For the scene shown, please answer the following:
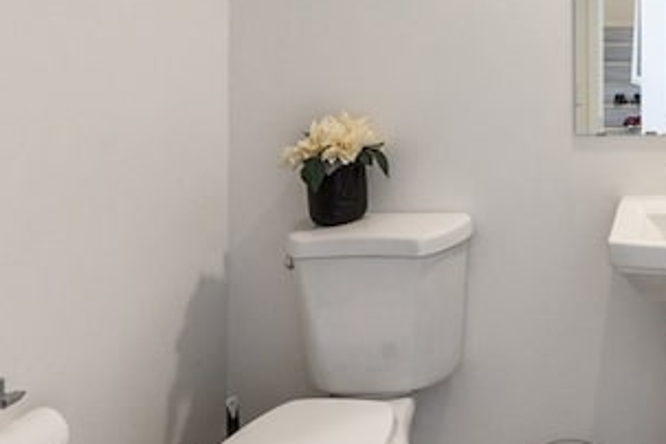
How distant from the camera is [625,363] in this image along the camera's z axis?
1.56 metres

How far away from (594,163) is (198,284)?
993mm

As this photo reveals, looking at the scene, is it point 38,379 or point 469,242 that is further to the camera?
point 469,242

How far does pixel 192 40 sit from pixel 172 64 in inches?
4.0

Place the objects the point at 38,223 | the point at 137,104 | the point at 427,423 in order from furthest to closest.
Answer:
the point at 427,423, the point at 137,104, the point at 38,223

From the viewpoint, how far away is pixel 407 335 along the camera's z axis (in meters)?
1.49

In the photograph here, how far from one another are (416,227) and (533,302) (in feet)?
1.22

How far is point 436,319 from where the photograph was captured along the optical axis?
1523mm

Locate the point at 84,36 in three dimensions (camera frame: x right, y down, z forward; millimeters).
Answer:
(-427, -336, 1241)

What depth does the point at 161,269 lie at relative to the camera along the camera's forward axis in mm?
1524

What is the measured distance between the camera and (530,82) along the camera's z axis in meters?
1.53

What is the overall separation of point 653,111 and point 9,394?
4.53 feet

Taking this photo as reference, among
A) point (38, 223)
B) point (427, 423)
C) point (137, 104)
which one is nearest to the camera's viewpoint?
point (38, 223)

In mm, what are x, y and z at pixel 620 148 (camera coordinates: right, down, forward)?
(706, -177, 1496)

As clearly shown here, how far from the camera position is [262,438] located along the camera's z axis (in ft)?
4.34

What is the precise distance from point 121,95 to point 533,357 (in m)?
1.11

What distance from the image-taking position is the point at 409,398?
1.53 m

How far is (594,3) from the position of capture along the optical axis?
4.82 ft

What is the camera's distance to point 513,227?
62.5 inches

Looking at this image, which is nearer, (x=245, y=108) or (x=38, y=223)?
(x=38, y=223)

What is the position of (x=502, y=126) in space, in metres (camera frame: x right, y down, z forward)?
(0.42, -0.24, 1.56)

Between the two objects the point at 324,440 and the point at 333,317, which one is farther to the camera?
the point at 333,317

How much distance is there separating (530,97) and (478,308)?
54cm
